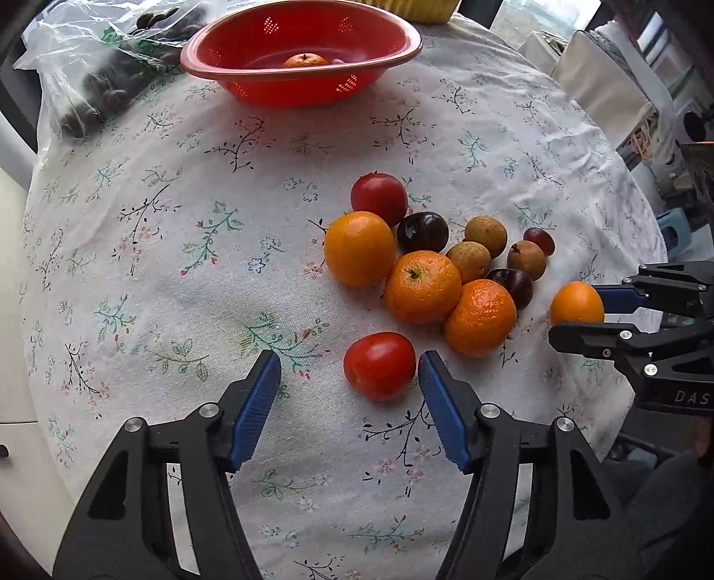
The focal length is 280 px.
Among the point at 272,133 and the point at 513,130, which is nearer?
the point at 272,133

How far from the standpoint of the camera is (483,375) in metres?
0.140

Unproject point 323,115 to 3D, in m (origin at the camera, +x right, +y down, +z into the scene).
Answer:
(-0.019, -0.130, 0.181)

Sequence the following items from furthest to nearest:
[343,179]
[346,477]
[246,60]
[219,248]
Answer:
[246,60]
[343,179]
[219,248]
[346,477]

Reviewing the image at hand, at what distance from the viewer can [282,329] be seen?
5.30 inches

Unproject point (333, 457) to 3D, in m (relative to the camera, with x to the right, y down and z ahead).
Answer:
(-0.008, 0.087, 0.121)

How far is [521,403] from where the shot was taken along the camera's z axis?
0.139 meters

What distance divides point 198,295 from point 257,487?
0.110m

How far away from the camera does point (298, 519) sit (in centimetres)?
11.0

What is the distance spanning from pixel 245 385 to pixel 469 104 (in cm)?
28.6

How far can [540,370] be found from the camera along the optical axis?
0.146 m

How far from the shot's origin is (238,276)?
0.140 m

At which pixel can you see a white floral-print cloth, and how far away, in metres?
(177, 267), 0.138 metres

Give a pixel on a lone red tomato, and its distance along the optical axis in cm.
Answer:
[378, 365], 11.3 cm

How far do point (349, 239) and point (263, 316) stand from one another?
0.191ft

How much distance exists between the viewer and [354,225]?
0.404 ft

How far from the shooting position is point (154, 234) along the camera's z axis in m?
0.142
